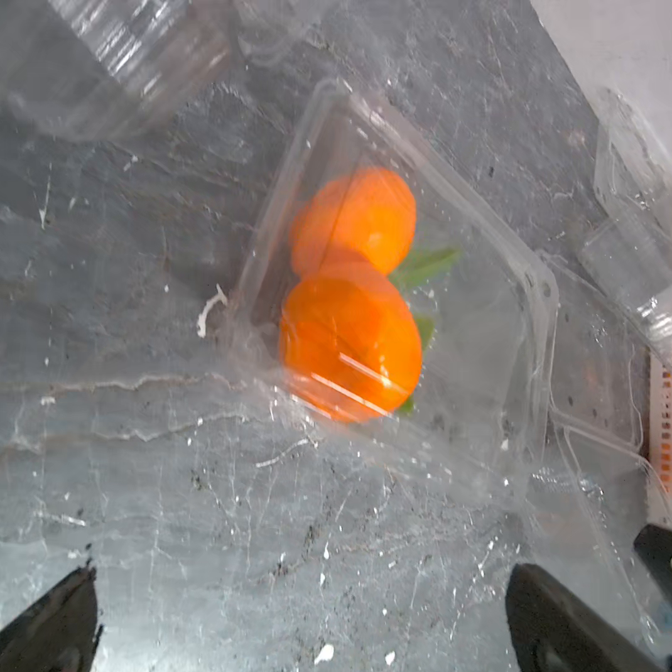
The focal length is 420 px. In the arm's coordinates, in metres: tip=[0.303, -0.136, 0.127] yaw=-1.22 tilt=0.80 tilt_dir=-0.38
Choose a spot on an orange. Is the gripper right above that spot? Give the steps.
Orange: at (348, 328)
Spot straight below the gripper: (164, 503)
Error right in the image: about 0.051 m
Error up in the image: about 0.070 m
Image right, in the arm's axes = (cos(yaw), sin(yaw)) = (cos(-1.22), sin(-1.22)) = (0.344, -0.939)
Image up, in the arm's axes = (-sin(yaw), cos(yaw)) = (0.939, 0.344)
Move = error right * image right + error up * image up = 0.051 * (0.344, -0.939) + 0.070 * (0.939, 0.344) = (0.083, -0.024) m
Target = tip + move = (0.303, -0.136) + (0.083, -0.024) = (0.386, -0.160) m
Distance to move = sqrt(0.083^2 + (-0.024)^2) = 0.086 m
Lined up (within 0.02 m)? 0.086 >= 0.02, so no
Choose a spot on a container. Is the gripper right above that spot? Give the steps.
Container: at (473, 428)
Spot straight below the gripper: (164, 503)
Error right in the image: about 0.223 m
Error up in the image: about 0.024 m
Image right, in the arm's axes = (cos(yaw), sin(yaw)) = (cos(-1.22), sin(-1.22)) = (0.344, -0.939)
Image up, in the arm's axes = (-sin(yaw), cos(yaw)) = (0.939, 0.344)
Move = error right * image right + error up * image up = 0.223 * (0.344, -0.939) + 0.024 * (0.939, 0.344) = (0.099, -0.201) m
Target = tip + move = (0.303, -0.136) + (0.099, -0.201) = (0.402, -0.337) m
Distance to move = sqrt(0.099^2 + (-0.201)^2) = 0.224 m
Lined up (within 0.02 m)? 0.224 >= 0.02, so no
